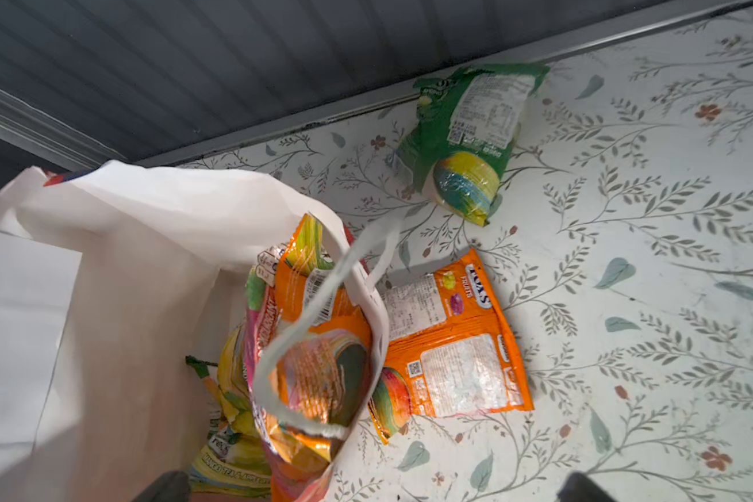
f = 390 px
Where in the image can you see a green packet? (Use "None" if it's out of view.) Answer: (469, 140)
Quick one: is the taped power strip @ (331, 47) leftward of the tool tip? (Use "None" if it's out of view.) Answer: None
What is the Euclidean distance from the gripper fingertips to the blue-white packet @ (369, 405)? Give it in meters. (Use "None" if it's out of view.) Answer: None
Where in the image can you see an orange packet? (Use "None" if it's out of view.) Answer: (452, 348)
